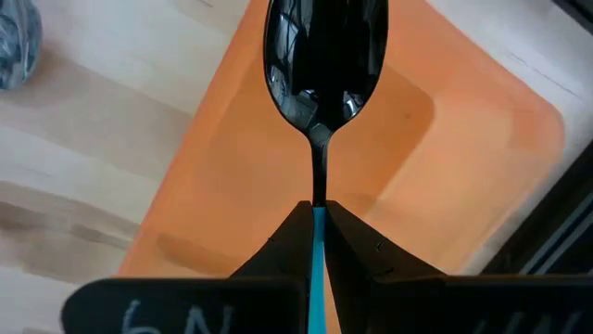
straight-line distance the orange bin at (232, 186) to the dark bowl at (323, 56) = 0.11m
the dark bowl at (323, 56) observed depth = 0.09m
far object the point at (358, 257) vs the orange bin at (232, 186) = the orange bin at (232, 186)
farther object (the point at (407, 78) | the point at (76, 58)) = the point at (407, 78)
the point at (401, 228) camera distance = 0.20m
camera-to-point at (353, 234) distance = 0.08m
